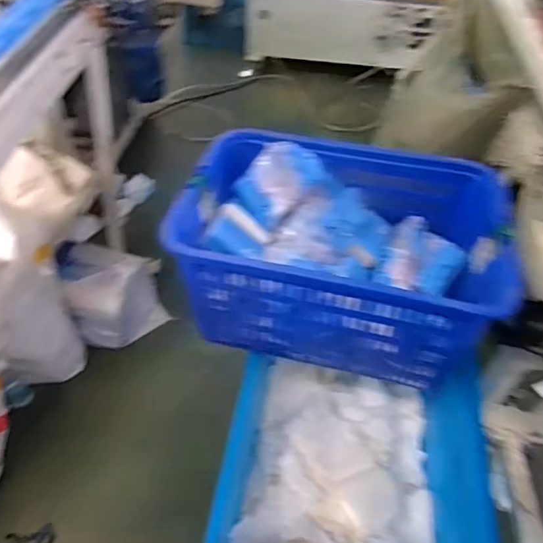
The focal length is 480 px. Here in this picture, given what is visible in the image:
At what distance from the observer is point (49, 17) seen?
1.343 metres

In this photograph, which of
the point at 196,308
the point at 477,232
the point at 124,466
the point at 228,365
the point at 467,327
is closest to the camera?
the point at 467,327

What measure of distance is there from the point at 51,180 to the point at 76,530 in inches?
41.97

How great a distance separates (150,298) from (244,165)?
826 mm

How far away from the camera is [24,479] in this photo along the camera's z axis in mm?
1453

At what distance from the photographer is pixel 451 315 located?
92.1 centimetres

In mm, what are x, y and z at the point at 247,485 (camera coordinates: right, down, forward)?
(-64, 569, 1290)

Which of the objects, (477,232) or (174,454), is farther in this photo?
(174,454)

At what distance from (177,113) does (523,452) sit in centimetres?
234.4

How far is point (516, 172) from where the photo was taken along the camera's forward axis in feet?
4.400

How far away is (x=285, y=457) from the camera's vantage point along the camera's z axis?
4.326 feet

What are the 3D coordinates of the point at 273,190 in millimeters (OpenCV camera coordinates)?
(4, -204, 1225)

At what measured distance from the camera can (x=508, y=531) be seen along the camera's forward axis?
52.68 inches

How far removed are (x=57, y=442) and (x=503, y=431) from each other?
55.05 inches

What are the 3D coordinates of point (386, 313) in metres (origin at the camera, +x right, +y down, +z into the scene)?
(0.225, 0.082, 0.947)

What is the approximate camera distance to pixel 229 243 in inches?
45.01

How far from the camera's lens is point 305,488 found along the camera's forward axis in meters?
1.301

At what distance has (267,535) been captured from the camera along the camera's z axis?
1.242 m

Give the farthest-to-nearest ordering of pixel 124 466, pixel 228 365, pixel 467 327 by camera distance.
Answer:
1. pixel 228 365
2. pixel 124 466
3. pixel 467 327

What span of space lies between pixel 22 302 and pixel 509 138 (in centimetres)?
156.0

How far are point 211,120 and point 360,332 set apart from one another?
6.849 feet

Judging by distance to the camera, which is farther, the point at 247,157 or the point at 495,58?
the point at 495,58

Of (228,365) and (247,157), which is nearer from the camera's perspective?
(247,157)
